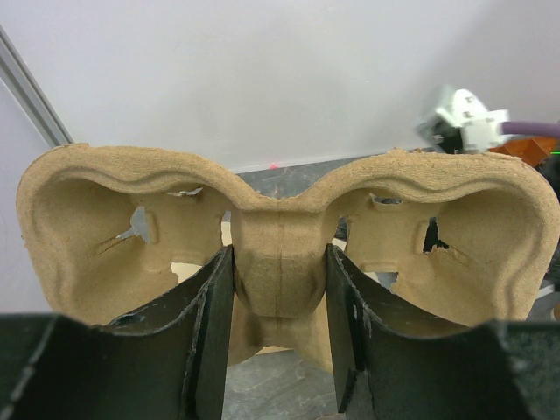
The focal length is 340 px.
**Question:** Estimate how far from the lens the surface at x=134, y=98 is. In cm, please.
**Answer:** Approx. 63.0 centimetres.

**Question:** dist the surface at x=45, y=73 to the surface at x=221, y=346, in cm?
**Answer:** Approx. 64.9 centimetres.

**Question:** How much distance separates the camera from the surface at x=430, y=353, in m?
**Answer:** Approx. 0.045 metres.

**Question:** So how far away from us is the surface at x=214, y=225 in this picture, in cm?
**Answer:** Approx. 16.9 centimetres.

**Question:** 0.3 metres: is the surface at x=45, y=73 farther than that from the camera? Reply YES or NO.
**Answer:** YES.

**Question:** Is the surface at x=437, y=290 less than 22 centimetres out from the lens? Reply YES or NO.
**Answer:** YES.

